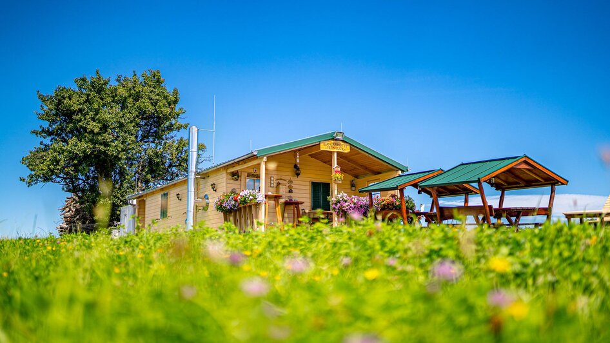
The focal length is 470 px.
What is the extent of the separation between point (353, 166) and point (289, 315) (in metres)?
16.0

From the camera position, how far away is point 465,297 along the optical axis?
2.20 m

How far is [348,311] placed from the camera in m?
2.16

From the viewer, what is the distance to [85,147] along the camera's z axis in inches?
1013

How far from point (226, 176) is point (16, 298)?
13.2 m

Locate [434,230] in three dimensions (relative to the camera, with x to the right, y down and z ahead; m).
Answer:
(1.31, 0.60, 4.76)

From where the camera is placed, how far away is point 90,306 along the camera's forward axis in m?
2.36

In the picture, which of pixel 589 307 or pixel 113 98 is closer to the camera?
pixel 589 307

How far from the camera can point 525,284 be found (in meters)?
3.30

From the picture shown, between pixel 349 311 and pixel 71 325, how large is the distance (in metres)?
1.22

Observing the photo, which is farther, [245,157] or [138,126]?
[138,126]

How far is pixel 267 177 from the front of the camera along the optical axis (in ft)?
55.0

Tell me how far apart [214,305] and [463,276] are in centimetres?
192

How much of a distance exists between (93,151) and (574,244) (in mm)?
26584

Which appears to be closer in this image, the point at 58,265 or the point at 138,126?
the point at 58,265

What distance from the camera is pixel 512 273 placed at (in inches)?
135

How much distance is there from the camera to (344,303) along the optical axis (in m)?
2.13

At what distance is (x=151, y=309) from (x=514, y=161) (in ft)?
31.4

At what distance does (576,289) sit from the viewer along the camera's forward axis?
3.10 metres

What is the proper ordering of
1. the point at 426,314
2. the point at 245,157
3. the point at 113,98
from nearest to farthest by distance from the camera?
the point at 426,314, the point at 245,157, the point at 113,98

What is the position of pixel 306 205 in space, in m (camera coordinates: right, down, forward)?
(0.06, 1.26, 17.45)

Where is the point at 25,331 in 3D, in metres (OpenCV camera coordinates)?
(-1.35, 0.77, 2.28)

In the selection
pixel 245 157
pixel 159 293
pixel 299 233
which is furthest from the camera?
pixel 245 157
